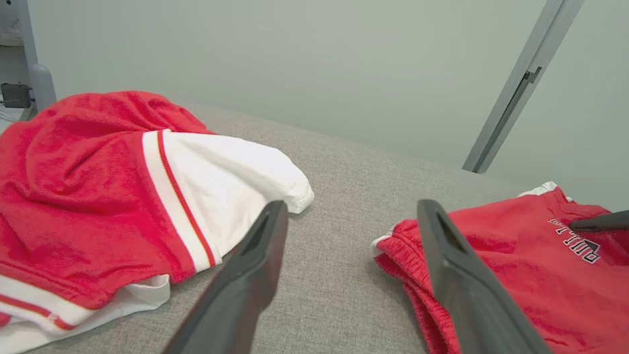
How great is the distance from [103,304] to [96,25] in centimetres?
69.8

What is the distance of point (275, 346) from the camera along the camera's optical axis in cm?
19.0

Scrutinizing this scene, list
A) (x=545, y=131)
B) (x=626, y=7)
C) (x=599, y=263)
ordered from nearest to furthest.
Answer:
1. (x=599, y=263)
2. (x=626, y=7)
3. (x=545, y=131)

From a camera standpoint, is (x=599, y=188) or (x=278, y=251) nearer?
(x=278, y=251)

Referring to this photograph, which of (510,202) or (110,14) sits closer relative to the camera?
(510,202)

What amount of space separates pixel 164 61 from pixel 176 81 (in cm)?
4.4

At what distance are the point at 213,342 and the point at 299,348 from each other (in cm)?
14.0

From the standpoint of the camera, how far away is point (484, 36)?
580 mm

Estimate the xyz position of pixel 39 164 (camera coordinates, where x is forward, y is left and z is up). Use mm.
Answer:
(211, 162, 7)

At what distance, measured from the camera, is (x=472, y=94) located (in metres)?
0.641

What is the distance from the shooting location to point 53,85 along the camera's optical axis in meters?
0.774

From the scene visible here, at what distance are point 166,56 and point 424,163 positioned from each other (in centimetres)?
56.3

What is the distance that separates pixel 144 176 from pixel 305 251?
0.119 m

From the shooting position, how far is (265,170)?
262mm

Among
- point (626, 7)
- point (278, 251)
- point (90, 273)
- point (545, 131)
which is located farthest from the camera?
point (545, 131)

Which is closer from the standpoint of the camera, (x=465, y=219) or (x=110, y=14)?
(x=465, y=219)

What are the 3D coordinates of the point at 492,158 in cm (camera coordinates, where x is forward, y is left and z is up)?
(72.6, -41.8, 4.2)

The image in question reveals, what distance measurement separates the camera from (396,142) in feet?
2.384

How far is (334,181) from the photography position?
33.4 centimetres

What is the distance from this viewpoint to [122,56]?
27.81 inches

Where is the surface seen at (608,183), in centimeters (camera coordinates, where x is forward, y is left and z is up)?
(70.9, -71.8, -1.9)

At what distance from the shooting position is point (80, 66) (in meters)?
0.734

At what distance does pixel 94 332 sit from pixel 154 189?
86mm
